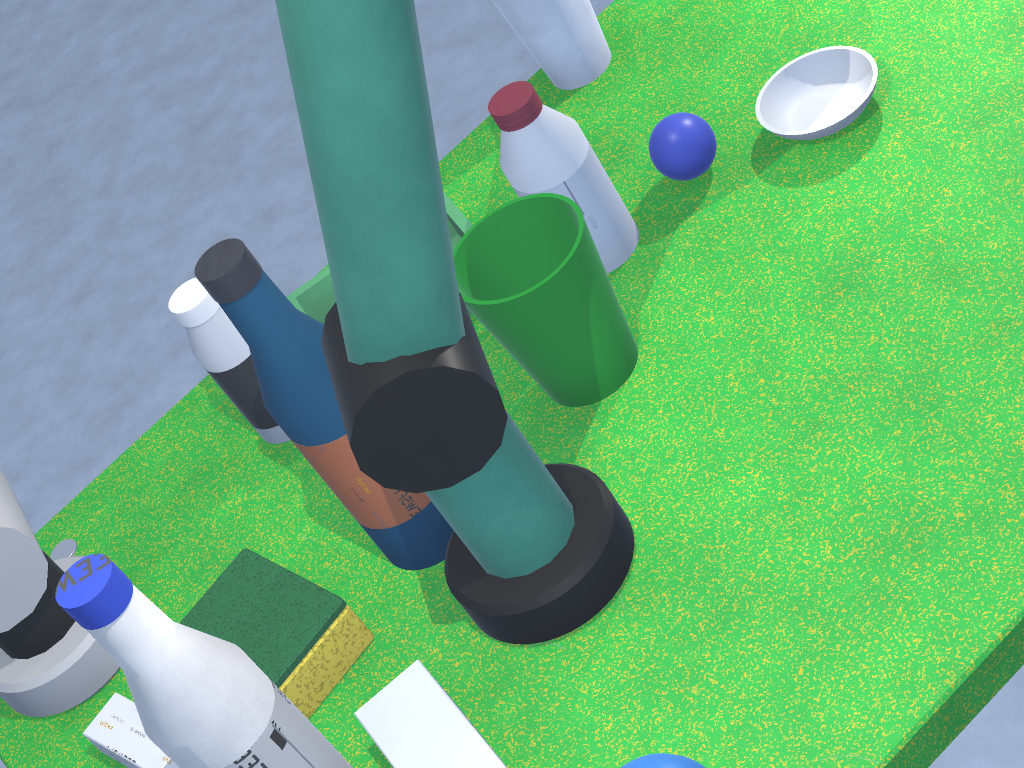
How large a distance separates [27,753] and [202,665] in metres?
0.318

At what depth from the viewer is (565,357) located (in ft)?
3.732

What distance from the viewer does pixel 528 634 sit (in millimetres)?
1056

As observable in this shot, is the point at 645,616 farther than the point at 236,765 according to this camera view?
Yes

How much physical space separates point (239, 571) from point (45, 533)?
0.772 feet

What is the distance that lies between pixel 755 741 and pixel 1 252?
2.568 meters

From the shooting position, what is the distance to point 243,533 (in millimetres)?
1239

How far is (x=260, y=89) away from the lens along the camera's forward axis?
327.5cm

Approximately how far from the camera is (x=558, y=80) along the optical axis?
139.5 centimetres

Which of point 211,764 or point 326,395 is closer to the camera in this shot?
point 211,764

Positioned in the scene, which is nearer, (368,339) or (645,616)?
(368,339)

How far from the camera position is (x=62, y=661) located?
1.180m

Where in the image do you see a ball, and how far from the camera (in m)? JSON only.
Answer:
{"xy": [682, 146], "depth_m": 1.239}

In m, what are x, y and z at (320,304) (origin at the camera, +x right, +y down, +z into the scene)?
(-0.127, -0.053, 1.324)

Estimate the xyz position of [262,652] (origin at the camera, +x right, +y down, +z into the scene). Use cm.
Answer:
(-13.8, 14.8, 110.1)

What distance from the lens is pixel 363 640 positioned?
1117 mm

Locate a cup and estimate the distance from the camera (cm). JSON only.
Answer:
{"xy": [555, 314], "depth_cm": 111.1}

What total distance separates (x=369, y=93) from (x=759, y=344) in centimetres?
36.4

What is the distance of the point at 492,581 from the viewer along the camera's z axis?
1.061 meters
